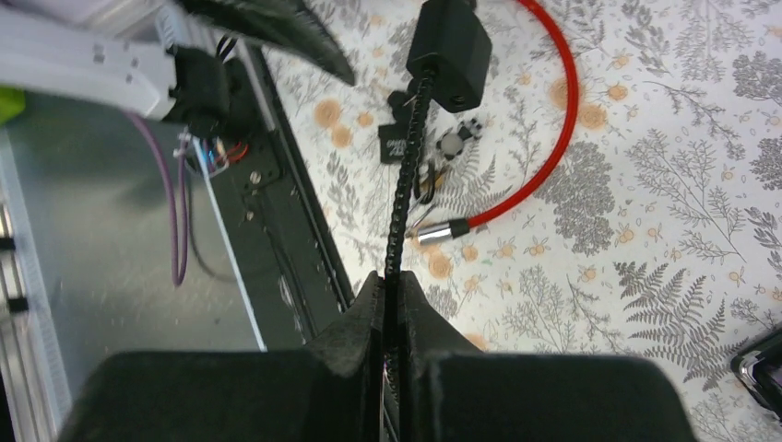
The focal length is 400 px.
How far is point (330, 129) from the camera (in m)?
0.540
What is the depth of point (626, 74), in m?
0.456
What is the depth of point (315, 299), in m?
0.523
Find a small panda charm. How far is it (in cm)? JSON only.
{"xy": [452, 142], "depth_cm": 48.6}
